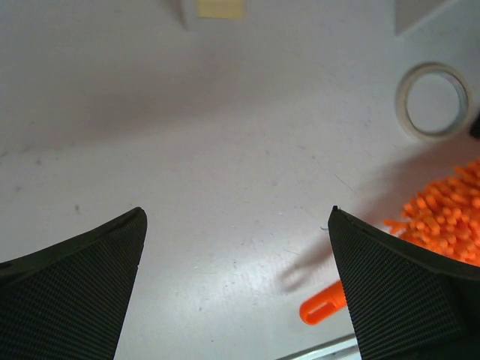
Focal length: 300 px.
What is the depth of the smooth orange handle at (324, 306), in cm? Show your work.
Actual size ≈ 2.5 cm
Opposite edges: (317, 294), (330, 315)
Size in the image = sqrt((330 - 317)^2 + (315 - 294)^2) = 25 px
Distance = focal length * actual size / size in the image = 300 * 2.5 / 25 = 30.0 cm
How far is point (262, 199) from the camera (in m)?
0.337
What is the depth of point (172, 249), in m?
0.329
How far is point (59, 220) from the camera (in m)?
0.314
